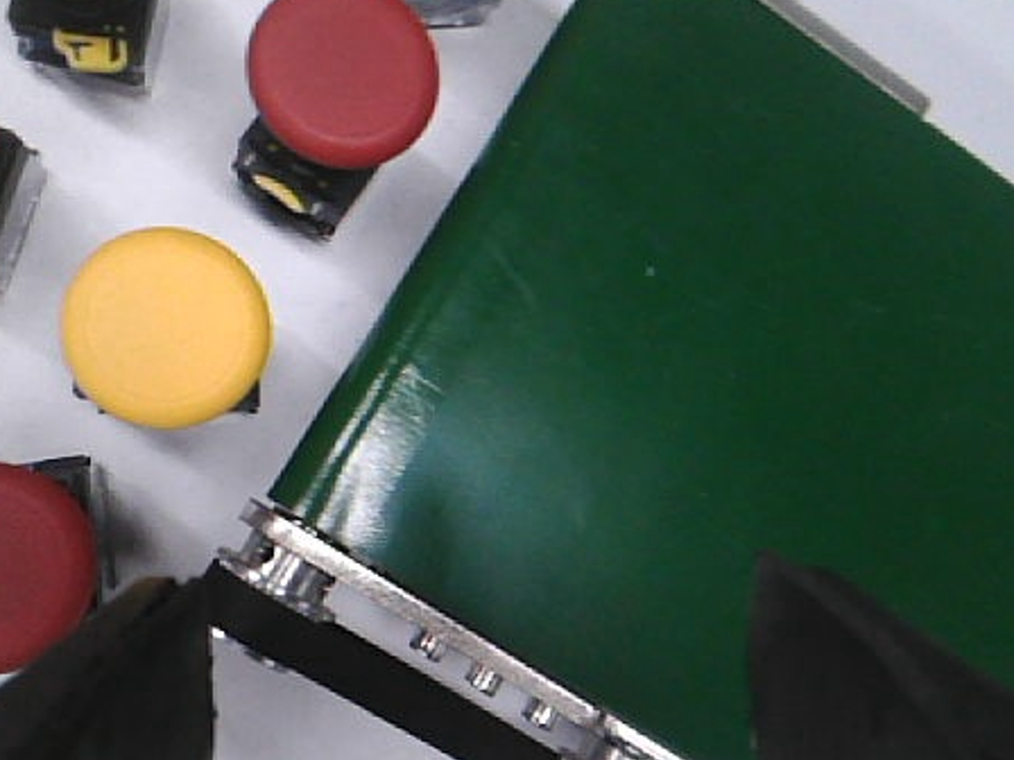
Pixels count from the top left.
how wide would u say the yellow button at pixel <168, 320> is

It measures about 3.8 centimetres.

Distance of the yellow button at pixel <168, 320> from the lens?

About 21.1 centimetres.

